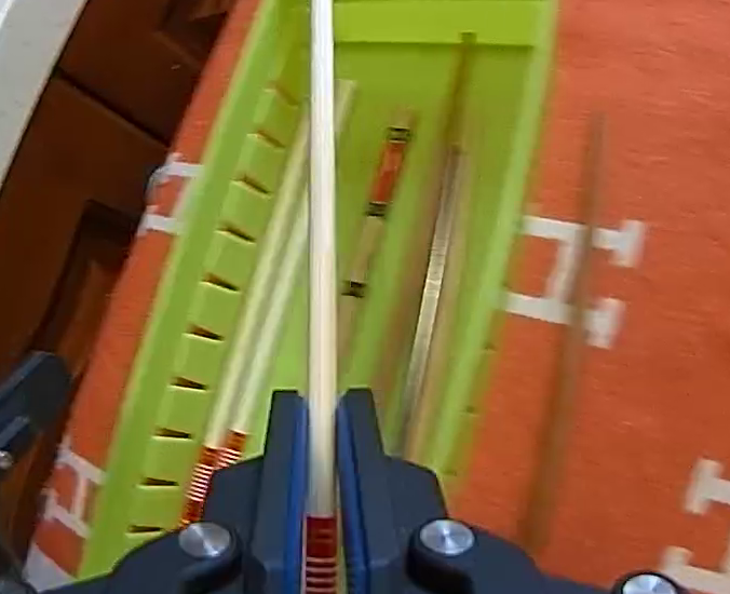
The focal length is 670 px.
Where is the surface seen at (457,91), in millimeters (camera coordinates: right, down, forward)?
(37, -80, 251)

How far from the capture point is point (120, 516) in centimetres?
22.7

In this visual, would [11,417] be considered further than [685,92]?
No

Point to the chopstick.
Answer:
[321, 185]

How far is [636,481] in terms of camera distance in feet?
0.637

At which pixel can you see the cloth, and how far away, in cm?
[672,163], 21.2 cm

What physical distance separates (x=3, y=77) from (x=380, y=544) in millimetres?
279

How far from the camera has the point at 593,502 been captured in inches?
7.80

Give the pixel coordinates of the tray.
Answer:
(531, 98)

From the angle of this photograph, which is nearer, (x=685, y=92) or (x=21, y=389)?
(x=21, y=389)

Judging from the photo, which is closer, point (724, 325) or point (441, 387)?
point (724, 325)

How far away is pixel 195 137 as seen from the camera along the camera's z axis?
308 millimetres

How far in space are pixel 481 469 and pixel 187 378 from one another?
114 millimetres

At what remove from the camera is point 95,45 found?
1.060 ft

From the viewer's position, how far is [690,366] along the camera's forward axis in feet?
0.641

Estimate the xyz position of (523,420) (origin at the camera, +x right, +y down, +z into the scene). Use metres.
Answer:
(0.053, 0.042, 0.215)

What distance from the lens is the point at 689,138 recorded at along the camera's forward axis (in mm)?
210

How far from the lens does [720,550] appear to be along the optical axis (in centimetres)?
17.6

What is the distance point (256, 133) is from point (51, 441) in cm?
24.1

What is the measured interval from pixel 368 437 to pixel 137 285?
0.723ft
